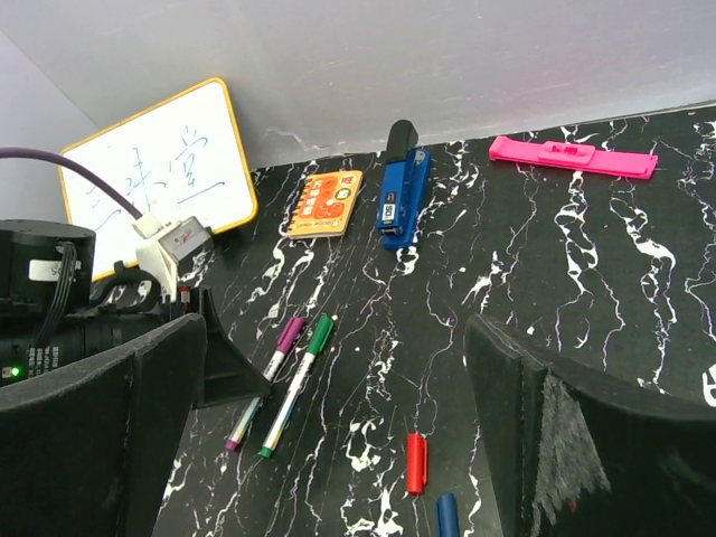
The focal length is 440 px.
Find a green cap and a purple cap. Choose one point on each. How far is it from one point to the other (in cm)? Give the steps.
Green cap: pixel (321, 332), depth ≈ 43.2 cm
Purple cap: pixel (294, 324), depth ≈ 45.2 cm
Offset across the image ≈ 3.0 cm
Depth offset = 45.2 − 43.2 = 2.0 cm
Straight-line distance = √(offset across the image² + depth offset²) = √(3.0² + 2.0²) = 3.6 cm
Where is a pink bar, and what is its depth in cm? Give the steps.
Position in the image: (580, 157)
Edges: (492, 145), (655, 167)
Size in pixels = √((655 − 492)² + (167 − 145)²) = 164 px
Real size ≈ 15.7 cm
Distance = focal length × real size / size in pixels = 440 × 15.7 / 164 = 42.1 cm
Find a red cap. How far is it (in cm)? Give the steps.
Position in the image: (416, 442)
Edges: (417, 434), (417, 493)
Size in pixels = 493 − 434 = 59 px
Real size ≈ 4.1 cm
Distance = focal length × real size / size in pixels = 440 × 4.1 / 59 = 30.6 cm
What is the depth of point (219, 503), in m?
0.38
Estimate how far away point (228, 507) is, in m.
0.37
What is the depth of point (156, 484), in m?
0.11
